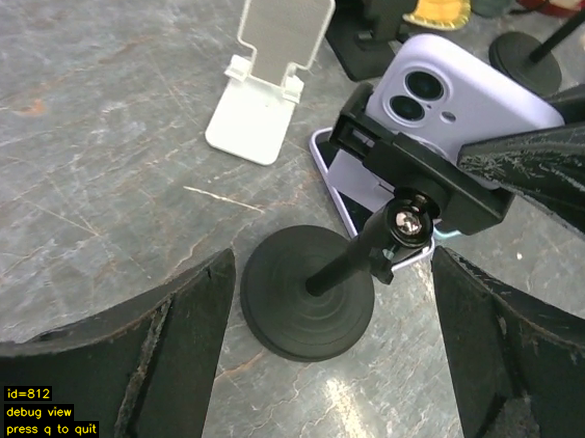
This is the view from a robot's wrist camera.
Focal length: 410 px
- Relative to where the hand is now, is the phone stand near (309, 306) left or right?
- Left
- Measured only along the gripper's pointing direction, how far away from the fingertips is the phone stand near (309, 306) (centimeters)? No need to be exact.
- 6 centimeters
